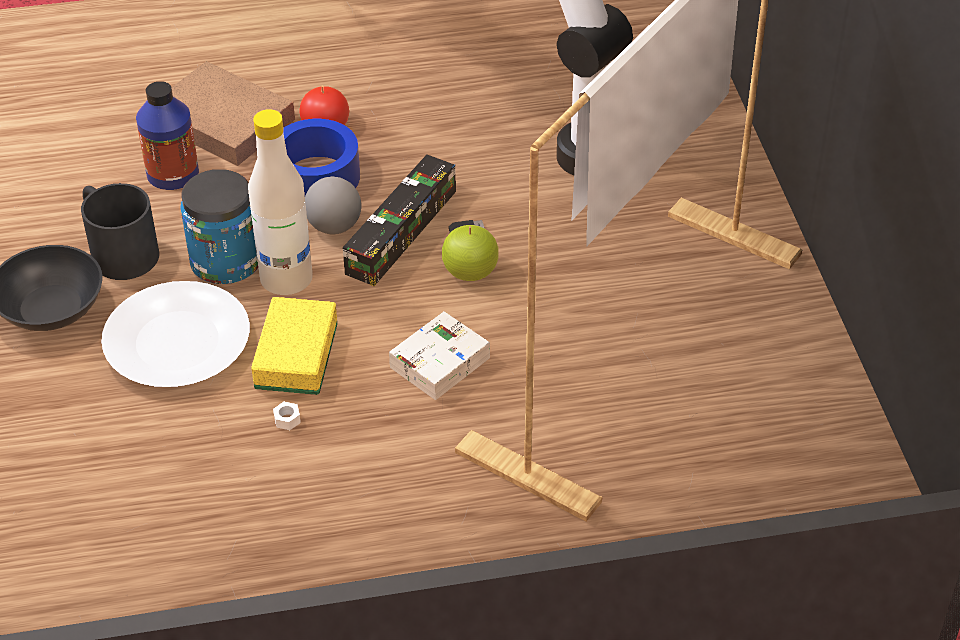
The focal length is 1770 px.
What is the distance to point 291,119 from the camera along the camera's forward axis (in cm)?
220.8

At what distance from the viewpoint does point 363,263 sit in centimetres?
198.9

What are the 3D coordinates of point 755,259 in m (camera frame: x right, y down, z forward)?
(0.317, -0.070, 2.034)

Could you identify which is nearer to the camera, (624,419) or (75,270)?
(624,419)

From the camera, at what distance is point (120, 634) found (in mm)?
1547

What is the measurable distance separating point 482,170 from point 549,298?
0.233 meters

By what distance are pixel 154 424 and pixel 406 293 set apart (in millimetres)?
324

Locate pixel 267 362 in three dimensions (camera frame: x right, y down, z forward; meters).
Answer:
(-0.226, 0.045, 1.879)

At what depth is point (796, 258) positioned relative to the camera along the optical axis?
202.5 cm

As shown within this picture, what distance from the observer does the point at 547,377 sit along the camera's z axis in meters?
1.908

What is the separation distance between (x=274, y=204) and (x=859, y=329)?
0.645m

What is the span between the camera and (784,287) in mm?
2002

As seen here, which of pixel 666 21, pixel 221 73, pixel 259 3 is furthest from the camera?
pixel 259 3

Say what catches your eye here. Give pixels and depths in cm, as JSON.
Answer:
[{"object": "plate", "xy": [175, 333], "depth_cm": 195.1}, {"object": "box", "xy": [399, 220], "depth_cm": 201.9}]

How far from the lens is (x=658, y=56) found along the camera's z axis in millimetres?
1627

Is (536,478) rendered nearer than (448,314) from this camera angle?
Yes

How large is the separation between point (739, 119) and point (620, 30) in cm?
26.7

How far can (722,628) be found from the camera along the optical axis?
171.3cm
